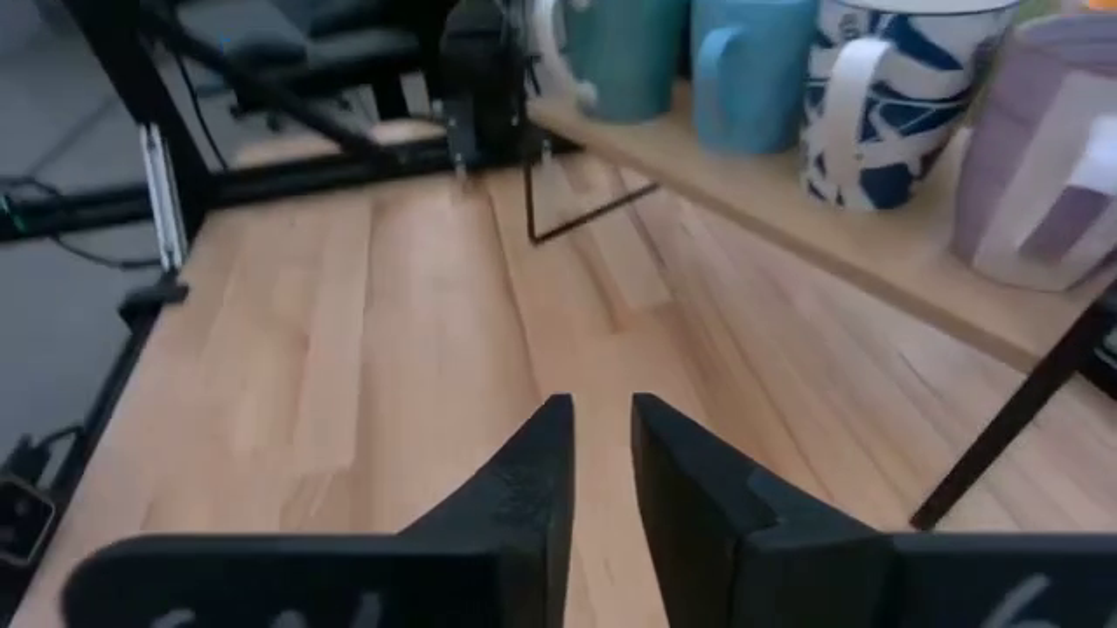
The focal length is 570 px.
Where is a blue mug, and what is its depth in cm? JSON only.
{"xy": [622, 32], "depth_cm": 39.0}
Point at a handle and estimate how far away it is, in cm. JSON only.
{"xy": [863, 53], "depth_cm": 25.5}
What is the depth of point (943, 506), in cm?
31.2
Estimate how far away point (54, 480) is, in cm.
38.5
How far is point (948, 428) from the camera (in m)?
0.387
